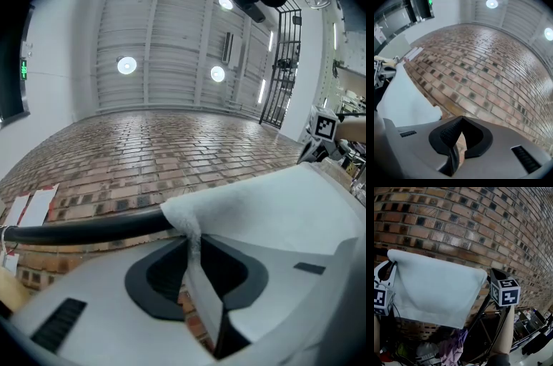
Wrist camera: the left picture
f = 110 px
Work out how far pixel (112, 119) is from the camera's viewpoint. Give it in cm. 155.0 cm
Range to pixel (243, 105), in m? 3.792 m
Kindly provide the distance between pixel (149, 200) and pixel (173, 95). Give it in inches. 169.3 in
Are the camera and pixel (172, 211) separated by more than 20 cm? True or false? False
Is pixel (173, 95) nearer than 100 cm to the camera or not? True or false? False
